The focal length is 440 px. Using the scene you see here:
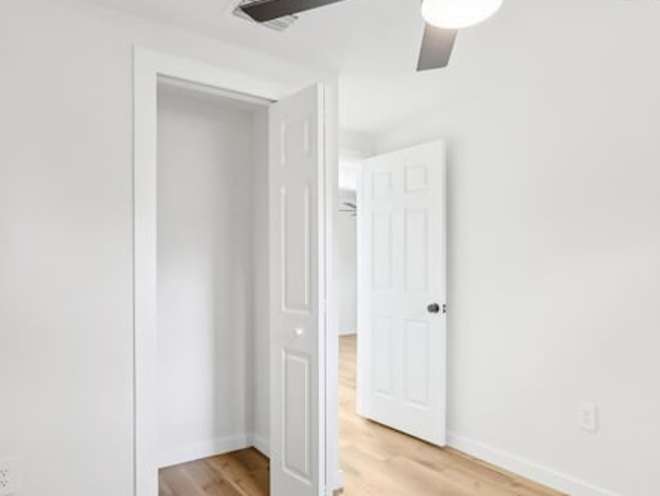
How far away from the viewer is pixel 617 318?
90.2 inches

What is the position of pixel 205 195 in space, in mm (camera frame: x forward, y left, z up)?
(3074, 869, 358)

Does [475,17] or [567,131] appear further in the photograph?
[567,131]

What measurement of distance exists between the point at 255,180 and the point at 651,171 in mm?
2343

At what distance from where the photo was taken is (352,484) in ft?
8.25

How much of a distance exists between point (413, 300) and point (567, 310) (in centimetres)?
105

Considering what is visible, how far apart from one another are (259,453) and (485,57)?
2864 millimetres

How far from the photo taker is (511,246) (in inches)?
112

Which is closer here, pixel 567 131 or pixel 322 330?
pixel 322 330

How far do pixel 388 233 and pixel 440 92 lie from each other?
1.06 metres

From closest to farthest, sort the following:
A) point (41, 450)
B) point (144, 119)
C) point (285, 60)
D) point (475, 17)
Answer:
point (475, 17), point (41, 450), point (144, 119), point (285, 60)

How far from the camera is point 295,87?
2.54 meters

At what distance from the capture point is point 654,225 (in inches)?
86.0

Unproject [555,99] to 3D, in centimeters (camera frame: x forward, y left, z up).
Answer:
(262, -128, 83)

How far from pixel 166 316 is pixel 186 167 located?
3.33 ft

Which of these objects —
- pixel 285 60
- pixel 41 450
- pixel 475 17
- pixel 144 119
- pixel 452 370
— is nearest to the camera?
pixel 475 17

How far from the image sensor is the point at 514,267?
111 inches

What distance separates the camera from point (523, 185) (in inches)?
109

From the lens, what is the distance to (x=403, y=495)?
2.39 meters

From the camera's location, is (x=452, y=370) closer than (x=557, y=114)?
No

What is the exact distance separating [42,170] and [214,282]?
145cm

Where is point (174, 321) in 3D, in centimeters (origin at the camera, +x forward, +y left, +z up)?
(292, 105, -50)

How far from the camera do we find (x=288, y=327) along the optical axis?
90.1 inches
